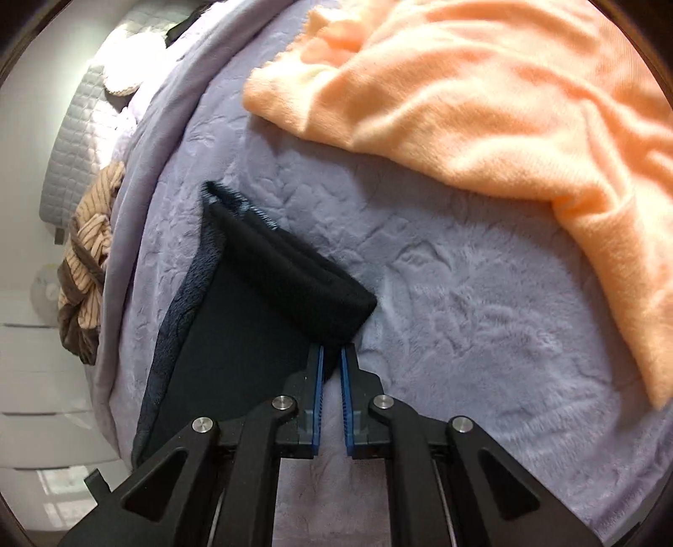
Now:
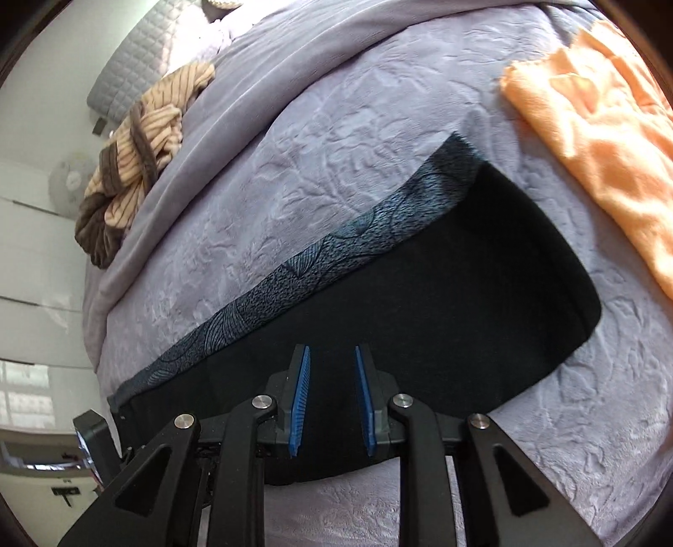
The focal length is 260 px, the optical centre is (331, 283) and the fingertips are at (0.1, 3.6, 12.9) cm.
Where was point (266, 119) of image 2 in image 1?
[142, 216]
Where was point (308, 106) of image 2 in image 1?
[161, 195]
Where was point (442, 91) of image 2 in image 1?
[225, 137]
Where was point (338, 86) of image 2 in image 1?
[172, 168]
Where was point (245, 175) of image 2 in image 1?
[140, 267]
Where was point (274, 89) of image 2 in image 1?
[136, 191]
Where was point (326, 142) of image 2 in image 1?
[168, 224]
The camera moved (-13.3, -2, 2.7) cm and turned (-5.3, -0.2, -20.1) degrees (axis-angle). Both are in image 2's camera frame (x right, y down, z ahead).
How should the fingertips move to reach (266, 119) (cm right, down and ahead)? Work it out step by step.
Match in image 1: (142, 216)
Lens distortion: too large to triangulate
Depth by eye ~ 23.5 cm
Right of the camera ~ -7.1 cm
Down from the camera ~ -17.8 cm
Offset = (right, down, depth) - fingertips = (-7.1, -17.8, 23.5) - (0.1, 3.6, 12.9) = (-7.2, -21.4, 10.6) cm
Is that point where the fingertips would close? no
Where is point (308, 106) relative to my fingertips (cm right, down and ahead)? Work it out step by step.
Match in image 1: (161, 195)
Lens distortion: too large to triangulate
Depth by eye ~ 21.3 cm
Right of the camera ~ -2.3 cm
Down from the camera ~ -17.6 cm
Offset = (right, down, depth) - fingertips = (-2.3, -17.6, 21.3) - (0.1, 3.6, 12.9) = (-2.4, -21.2, 8.4) cm
Is that point where the fingertips would close? no
